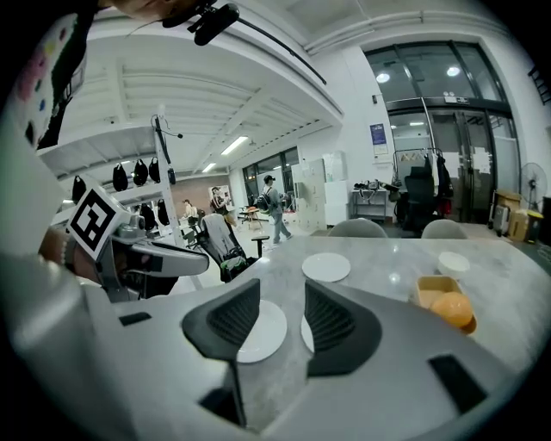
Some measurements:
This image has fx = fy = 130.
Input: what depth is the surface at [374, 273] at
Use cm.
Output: 31 cm.
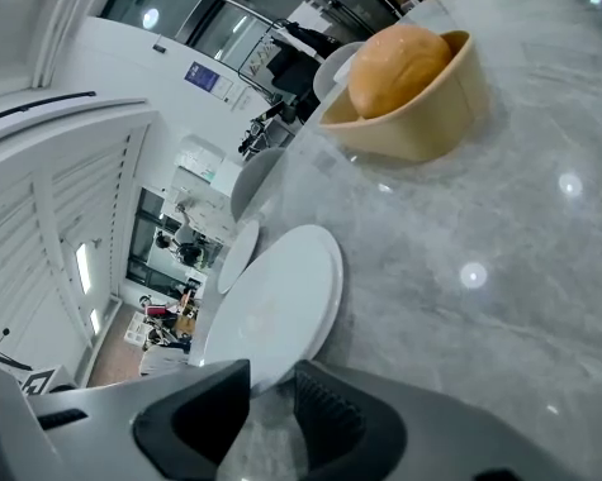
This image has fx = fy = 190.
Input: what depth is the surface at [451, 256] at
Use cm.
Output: 9 cm.
